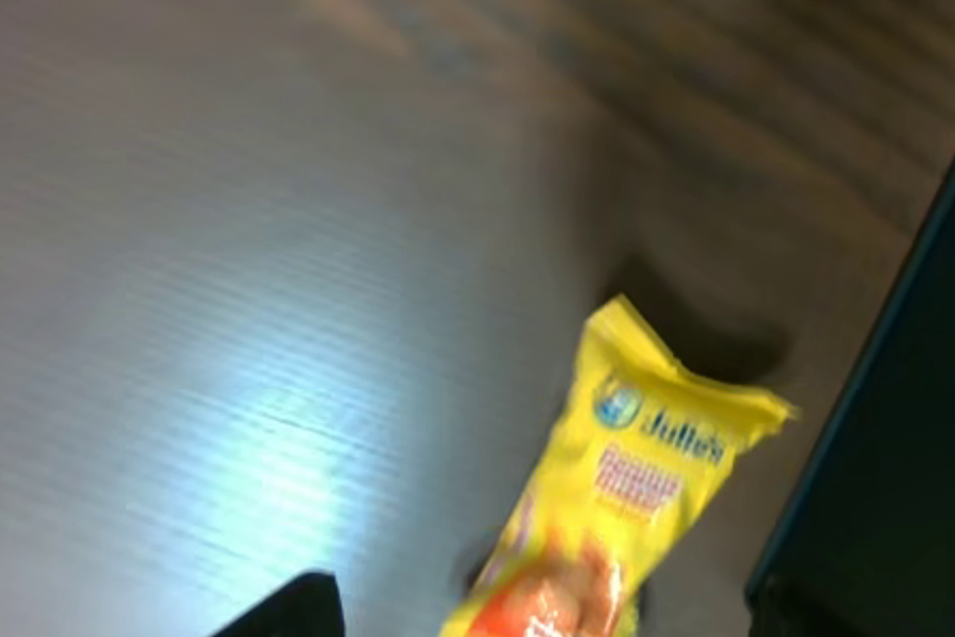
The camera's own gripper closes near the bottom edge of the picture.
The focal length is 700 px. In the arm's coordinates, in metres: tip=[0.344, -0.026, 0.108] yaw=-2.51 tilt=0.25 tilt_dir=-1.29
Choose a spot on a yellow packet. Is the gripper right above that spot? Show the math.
Yellow packet: at (656, 426)
Going straight down, the gripper lands at: (504, 386)
Offset right in the picture ≈ 0.039 m
Offset up in the picture ≈ -0.004 m
Picture right, in the arm's axes = (cos(yaw), sin(yaw)) = (cos(-2.51), sin(-2.51)) = (-0.807, -0.590)
Picture up, in the arm's axes = (-sin(yaw), cos(yaw)) = (0.590, -0.807)
Move = offset right × picture right + offset up × picture up = 0.039 × (-0.807, -0.590) + (-0.004) × (0.590, -0.807) = (-0.034, -0.020) m
Goal = tip + move = (0.344, -0.026) + (-0.034, -0.020) = (0.310, -0.046) m
Length of the move = √((-0.034)² + (-0.020)²) = 0.039 m
Lined up (within 0.02 m)? 0.039 ≥ 0.02, so no
